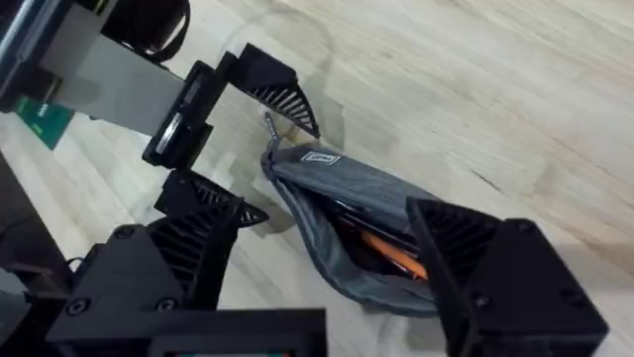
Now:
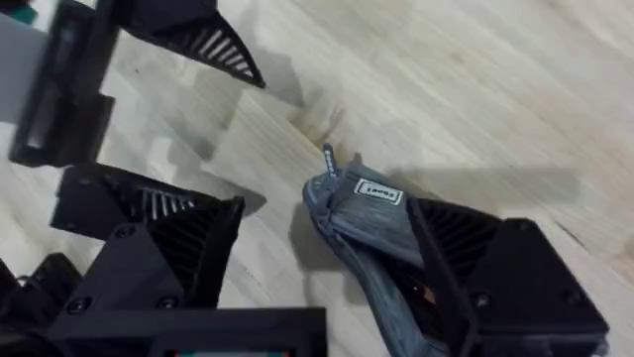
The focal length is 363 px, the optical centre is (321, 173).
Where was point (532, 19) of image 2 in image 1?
[442, 18]
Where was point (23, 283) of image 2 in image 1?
[76, 265]
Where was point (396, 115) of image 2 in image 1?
[343, 104]
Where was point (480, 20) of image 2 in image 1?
[403, 25]
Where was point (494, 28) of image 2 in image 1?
[414, 29]
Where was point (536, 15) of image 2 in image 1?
[445, 14]
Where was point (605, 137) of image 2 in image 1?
[508, 98]
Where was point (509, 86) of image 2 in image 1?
[428, 70]
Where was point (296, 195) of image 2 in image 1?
hidden
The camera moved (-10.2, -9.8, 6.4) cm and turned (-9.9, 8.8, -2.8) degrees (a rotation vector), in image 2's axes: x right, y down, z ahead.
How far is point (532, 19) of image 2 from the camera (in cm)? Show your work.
Same point in image 1: (442, 18)
Lens distortion: small
With the camera's turn undone = (442, 18) rotated by (9.9, -8.8, 2.8) degrees = (400, -49)
Shift in x = 400 − 532 = -132 px
Pixels from centre = 400 − 321 = 79 px
Depth = (focal length × move right − pixels from centre × move ahead) / shift = (363 × (-10.2) − 79 × 6.4) / (-132) = (-3702.6 − 505.6) / (-132) = -4208.2 / (-132) = 31.9 cm
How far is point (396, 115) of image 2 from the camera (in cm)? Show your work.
Same point in image 1: (343, 104)
Lens distortion: small
With the camera's turn undone = (343, 104) rotated by (9.9, -8.8, 2.8) degrees = (292, 36)
Shift in x = 292 − 396 = -104 px
Pixels from centre = 292 − 321 = -29 px
Depth = (focal length × move right − pixels from centre × move ahead) / shift = (363 × (-10.2) − (-29) × 6.4) / (-104) = (-3702.6 − (-185.6)) / (-104) = -3517 / (-104) = 33.8 cm
